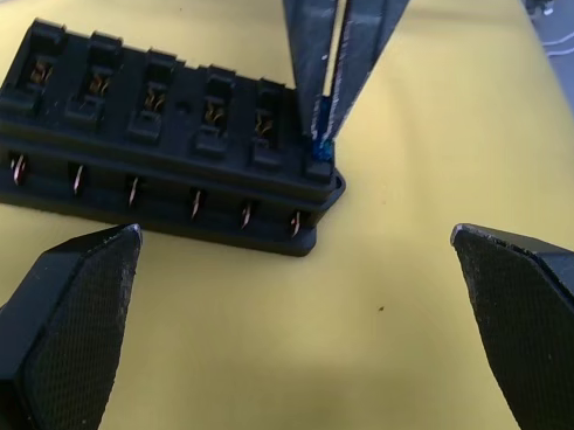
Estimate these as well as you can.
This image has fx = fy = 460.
The distance from the camera to the blue fuse located at [319, 141] comes out to 117 millimeters.
Looking at the spot at pixel [46, 429] and the spot at pixel [336, 381], the camera sits closer to the spot at pixel [46, 429].
In camera coordinates, the spot at pixel [278, 361] has a depth of 120 millimeters.
The camera is separated from the spot at pixel [4, 106] by 108 millimeters.
In this photo, of the spot at pixel [502, 8] and the spot at pixel [208, 341], the one closer to the camera is the spot at pixel [208, 341].
Measured from the camera, the spot at pixel [104, 217] is 129 millimeters away.
The vector from the blue fuse located at [319, 141] to the spot at pixel [336, 381] has a length of 61 millimeters.
